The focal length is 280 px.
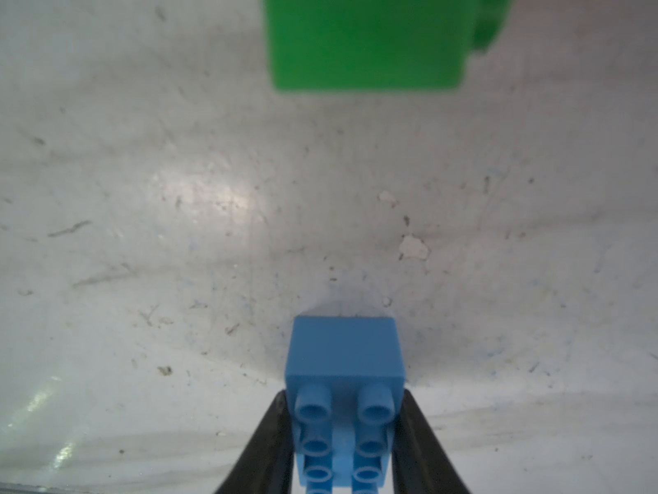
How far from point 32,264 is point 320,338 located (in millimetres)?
83

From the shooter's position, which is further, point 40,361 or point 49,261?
point 40,361

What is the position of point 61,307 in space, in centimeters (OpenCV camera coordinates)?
(-8.2, 1.7, 9.0)

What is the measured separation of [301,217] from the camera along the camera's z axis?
0.232 feet

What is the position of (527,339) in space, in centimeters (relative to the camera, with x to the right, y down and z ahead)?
(6.6, 2.9, 8.8)

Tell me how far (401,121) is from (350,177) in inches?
0.63

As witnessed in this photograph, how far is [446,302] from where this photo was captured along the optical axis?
0.269ft

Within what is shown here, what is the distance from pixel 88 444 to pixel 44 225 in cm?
11.1

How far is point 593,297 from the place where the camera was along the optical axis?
0.08 m

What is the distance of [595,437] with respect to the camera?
0.377 ft

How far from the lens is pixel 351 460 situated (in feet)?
0.29

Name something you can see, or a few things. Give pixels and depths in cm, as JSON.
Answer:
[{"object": "blue brick", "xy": [346, 363], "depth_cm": 7.3}]

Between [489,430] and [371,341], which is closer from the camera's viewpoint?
[371,341]

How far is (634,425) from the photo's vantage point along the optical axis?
0.359 feet

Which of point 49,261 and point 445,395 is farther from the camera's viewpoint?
point 445,395

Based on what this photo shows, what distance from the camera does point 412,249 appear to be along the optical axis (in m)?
0.07

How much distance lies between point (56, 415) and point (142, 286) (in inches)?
3.43

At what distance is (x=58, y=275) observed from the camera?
84 mm
